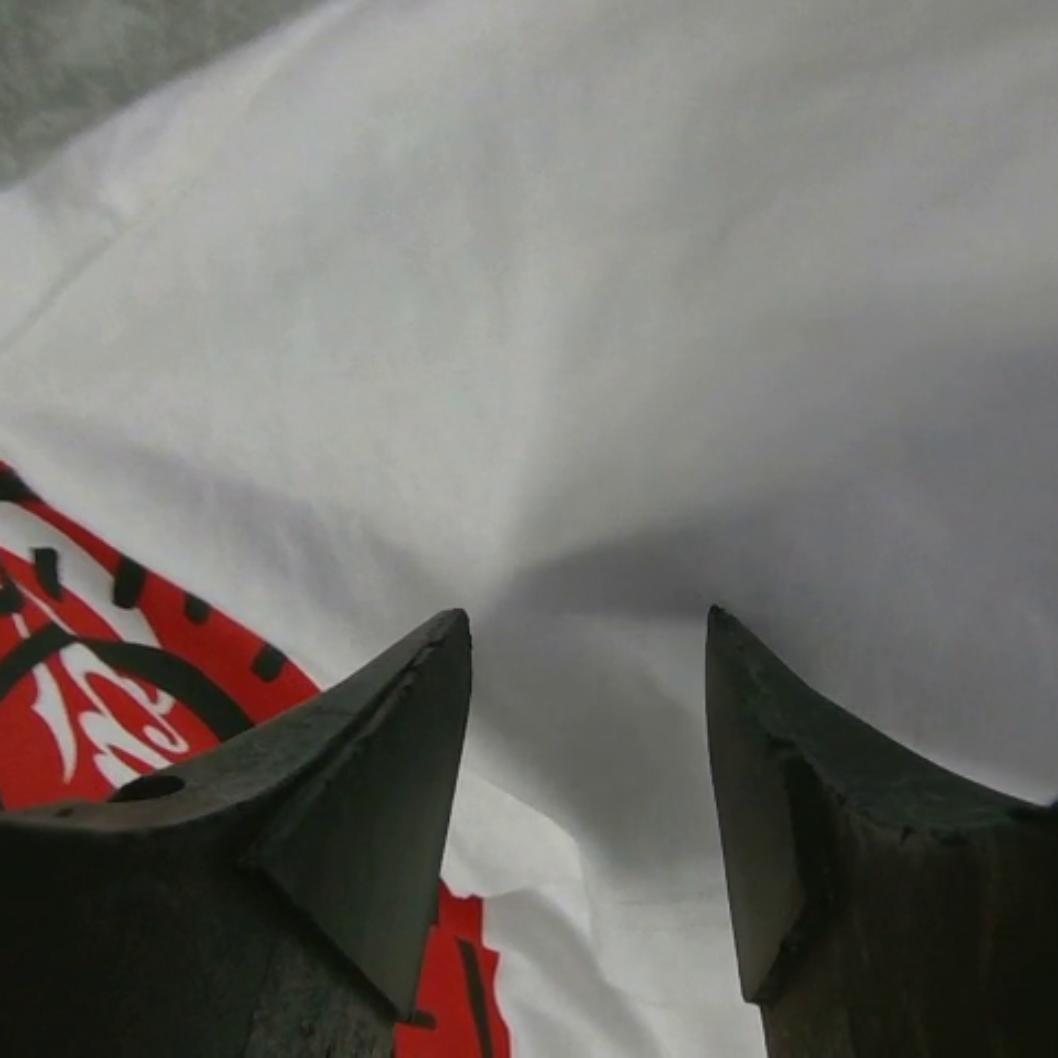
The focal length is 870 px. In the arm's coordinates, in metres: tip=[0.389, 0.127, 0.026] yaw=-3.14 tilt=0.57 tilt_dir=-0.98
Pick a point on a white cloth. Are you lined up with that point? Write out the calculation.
White cloth: at (869, 329)
Where the gripper would land: (605, 605)
Error right in the picture ~ 0.041 m
Error up in the picture ~ 0.053 m
Picture right, in the arm's axes = (cos(yaw), sin(yaw)) = (cos(-3.14), sin(-3.14)) = (-1.000, -0.002)
Picture up, in the arm's axes = (-sin(yaw), cos(yaw)) = (0.002, -1.000)
Move = error right * picture right + error up * picture up = 0.041 * (-1.000, -0.002) + 0.053 * (0.002, -1.000) = (-0.041, -0.053) m
Target = tip + move = (0.389, 0.127) + (-0.041, -0.053) = (0.348, 0.074) m
Length of the move = sqrt((-0.041)**2 + (-0.053)**2) = 0.067 m
Lined up (within 0.02 m)? 0.067 >= 0.02, so no
